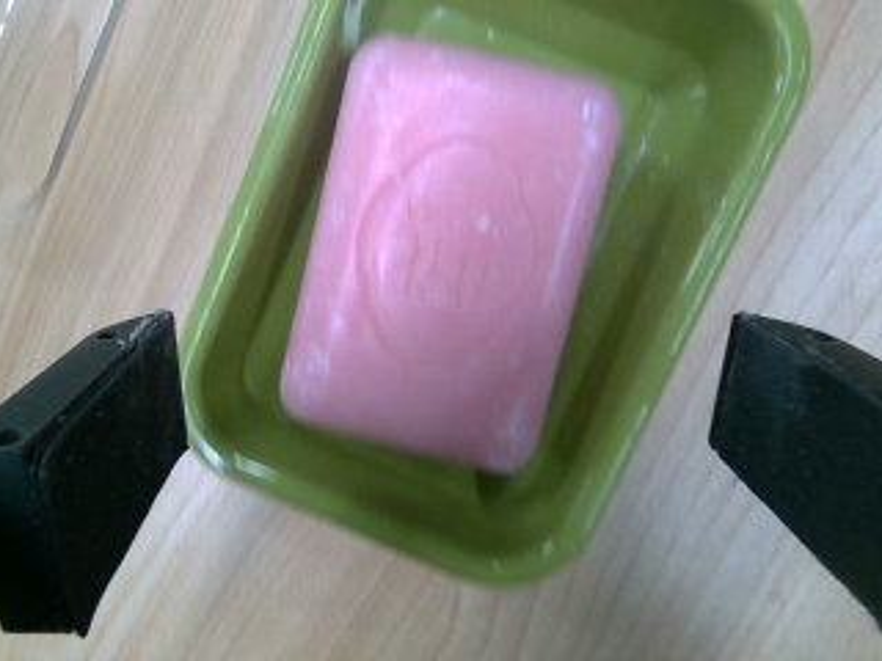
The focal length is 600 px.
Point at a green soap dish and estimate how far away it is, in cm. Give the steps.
Position in the image: (701, 61)
Edge pixels: (265, 133), (692, 317)
Size in pixels = sqrt((692 - 265)**2 + (317 - 133)**2) = 465 px
Physical size ~ 8.8 cm
Depth = focal length * physical size / size in pixels = 600 * 8.8 / 465 = 11.4 cm
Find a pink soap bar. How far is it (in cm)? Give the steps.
Position in the image: (478, 136)
Edge pixels: (399, 444), (495, 59)
Size in pixels = sqrt((495 - 399)**2 + (444 - 59)**2) = 397 px
Physical size ~ 7.1 cm
Depth = focal length * physical size / size in pixels = 600 * 7.1 / 397 = 10.7 cm
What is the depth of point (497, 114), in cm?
10.3
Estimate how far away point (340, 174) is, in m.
0.110
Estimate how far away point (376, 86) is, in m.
0.107
